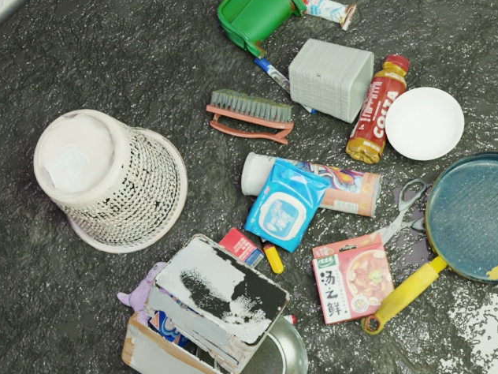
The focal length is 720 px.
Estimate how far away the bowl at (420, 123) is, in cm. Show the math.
Edge pixels: (384, 123), (464, 123)
Actual size across the view ≈ 12.5 cm
Size in the image = 464 - 384 = 80 px
Distance from the camera = focal length × actual size / size in the image = 720 × 12.5 / 80 = 112.5 cm
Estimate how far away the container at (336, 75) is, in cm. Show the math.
Edge pixels: (290, 63), (367, 90)
Actual size across the view ≈ 13.2 cm
Size in the image = √((367 - 290)² + (90 - 63)²) = 82 px
Distance from the camera = focal length × actual size / size in the image = 720 × 13.2 / 82 = 115.9 cm
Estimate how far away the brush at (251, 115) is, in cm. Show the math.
Edge pixels: (206, 105), (293, 127)
Actual size across the view ≈ 14.9 cm
Size in the image = √((293 - 206)² + (127 - 105)²) = 90 px
Distance from the camera = focal length × actual size / size in the image = 720 × 14.9 / 90 = 119.2 cm
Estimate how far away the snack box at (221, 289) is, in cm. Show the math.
Edge pixels: (168, 261), (267, 328)
Actual size across the view ≈ 19.1 cm
Size in the image = √((267 - 168)² + (328 - 261)²) = 120 px
Distance from the camera = focal length × actual size / size in the image = 720 × 19.1 / 120 = 114.6 cm
